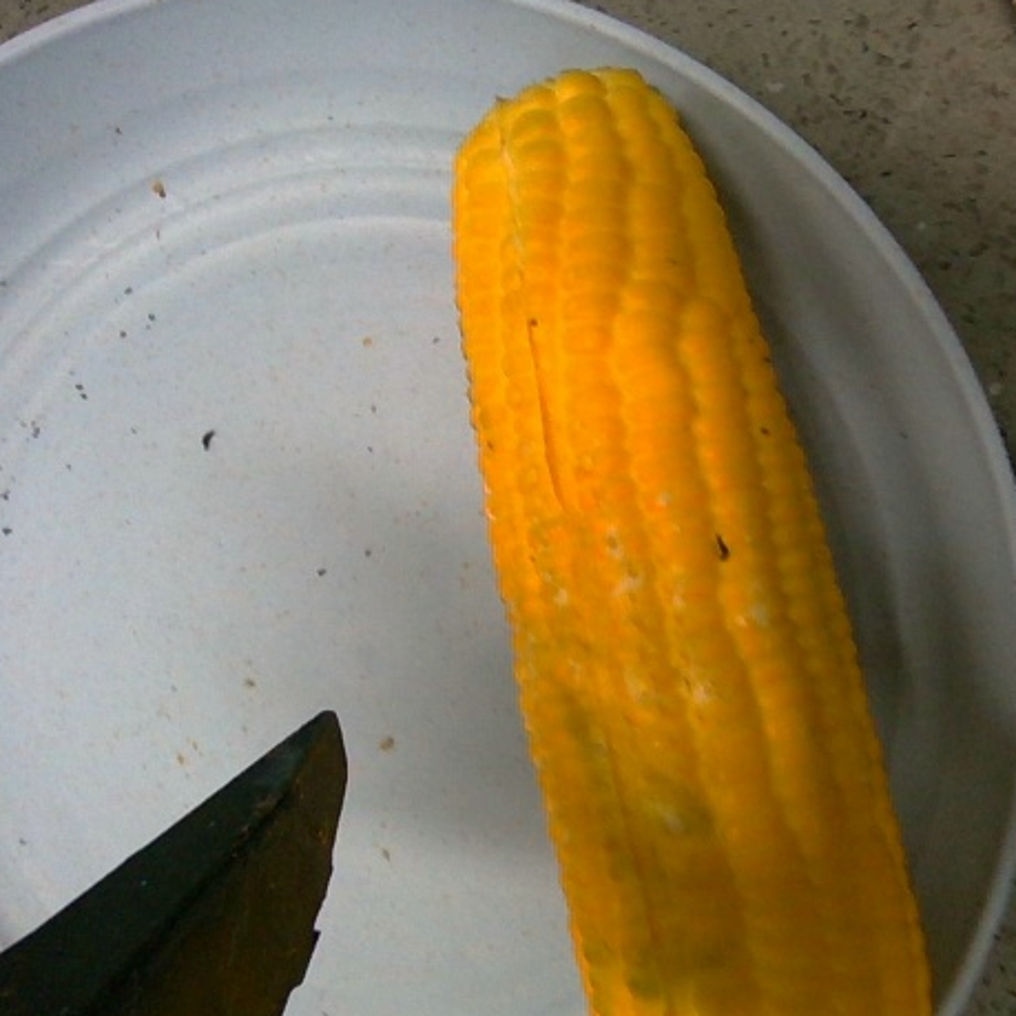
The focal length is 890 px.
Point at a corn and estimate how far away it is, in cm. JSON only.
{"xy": [705, 749], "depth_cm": 10.9}
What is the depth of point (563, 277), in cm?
11.6
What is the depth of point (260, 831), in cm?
8.0
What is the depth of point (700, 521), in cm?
11.1
